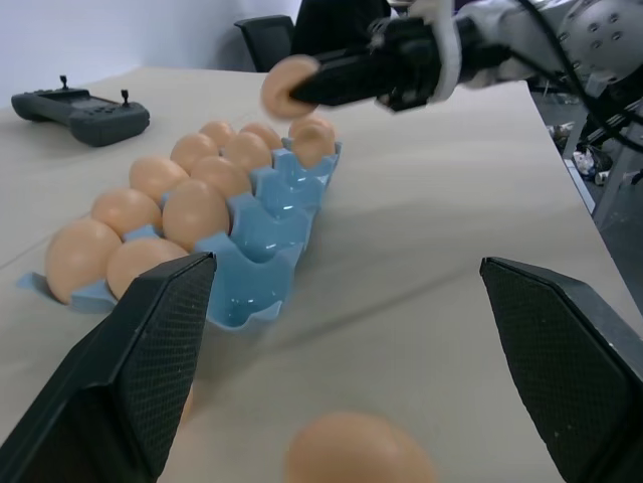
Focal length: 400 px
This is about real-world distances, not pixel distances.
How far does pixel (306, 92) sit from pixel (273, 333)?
roughly 15.6 centimetres
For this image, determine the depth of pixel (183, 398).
roughly 8.0 centimetres
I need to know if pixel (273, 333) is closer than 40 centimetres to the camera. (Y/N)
Y
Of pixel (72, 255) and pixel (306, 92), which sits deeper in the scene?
pixel (306, 92)
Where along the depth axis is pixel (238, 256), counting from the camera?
roughly 22.3 centimetres
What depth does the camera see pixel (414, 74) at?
roughly 26.4 centimetres
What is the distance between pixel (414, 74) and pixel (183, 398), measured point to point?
roughly 25.1 centimetres
